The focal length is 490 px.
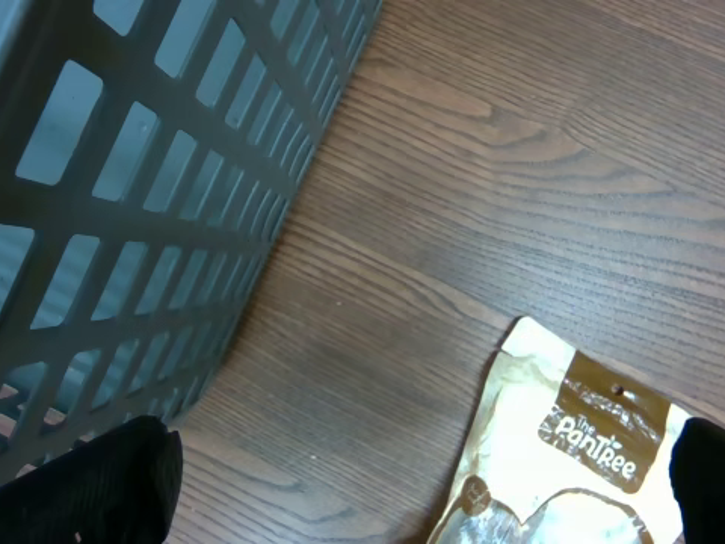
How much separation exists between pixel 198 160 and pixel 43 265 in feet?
0.220

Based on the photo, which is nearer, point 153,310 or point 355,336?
point 153,310

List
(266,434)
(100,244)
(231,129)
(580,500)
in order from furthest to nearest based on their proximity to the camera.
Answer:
(266,434), (580,500), (231,129), (100,244)

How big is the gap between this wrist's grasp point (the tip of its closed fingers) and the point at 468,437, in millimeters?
246

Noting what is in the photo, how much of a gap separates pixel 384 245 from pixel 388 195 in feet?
0.112

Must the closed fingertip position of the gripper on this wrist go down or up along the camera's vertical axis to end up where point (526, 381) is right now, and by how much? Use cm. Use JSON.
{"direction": "down", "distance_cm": 3.5}

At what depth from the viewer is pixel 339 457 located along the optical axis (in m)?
0.334

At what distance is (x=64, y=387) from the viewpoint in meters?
0.169

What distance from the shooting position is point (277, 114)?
0.236 metres

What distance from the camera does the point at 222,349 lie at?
0.327 m

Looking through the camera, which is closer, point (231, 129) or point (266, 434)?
point (231, 129)

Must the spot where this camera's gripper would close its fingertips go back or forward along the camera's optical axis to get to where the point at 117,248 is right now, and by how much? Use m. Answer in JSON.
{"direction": "forward", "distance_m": 0.064}

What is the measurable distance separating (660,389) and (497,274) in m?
0.130

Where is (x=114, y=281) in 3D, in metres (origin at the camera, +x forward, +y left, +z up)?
(0.167, 0.080, -0.003)

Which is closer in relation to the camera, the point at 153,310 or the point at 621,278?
the point at 153,310

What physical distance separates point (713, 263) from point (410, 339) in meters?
0.207

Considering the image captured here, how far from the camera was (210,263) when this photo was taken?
0.793 feet

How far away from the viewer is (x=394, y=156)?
0.336 meters

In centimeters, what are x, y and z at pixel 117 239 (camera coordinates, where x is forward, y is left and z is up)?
(15.7, 7.5, 1.0)

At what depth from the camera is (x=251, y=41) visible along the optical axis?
0.591 feet

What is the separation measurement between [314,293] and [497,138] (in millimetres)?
163

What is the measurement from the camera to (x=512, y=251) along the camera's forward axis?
0.321m

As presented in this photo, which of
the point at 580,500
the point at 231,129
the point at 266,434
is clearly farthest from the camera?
the point at 266,434

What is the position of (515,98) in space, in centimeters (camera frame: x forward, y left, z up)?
(32.5, -10.5, 11.8)

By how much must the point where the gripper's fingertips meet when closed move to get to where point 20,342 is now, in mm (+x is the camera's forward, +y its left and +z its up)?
(43, 98, 15)

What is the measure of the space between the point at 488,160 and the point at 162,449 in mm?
284

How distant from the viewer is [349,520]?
331 mm
